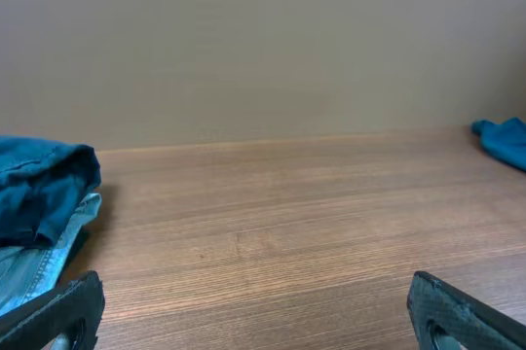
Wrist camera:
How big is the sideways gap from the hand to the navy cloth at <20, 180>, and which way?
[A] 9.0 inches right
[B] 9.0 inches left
B
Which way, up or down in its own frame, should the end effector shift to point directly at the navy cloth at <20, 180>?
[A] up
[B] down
B
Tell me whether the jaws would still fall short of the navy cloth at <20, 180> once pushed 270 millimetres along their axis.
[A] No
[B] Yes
A
